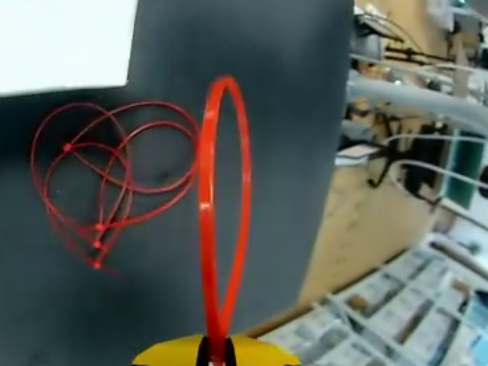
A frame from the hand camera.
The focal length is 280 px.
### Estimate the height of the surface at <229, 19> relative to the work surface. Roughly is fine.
0 mm

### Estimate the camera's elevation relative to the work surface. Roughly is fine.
289 mm

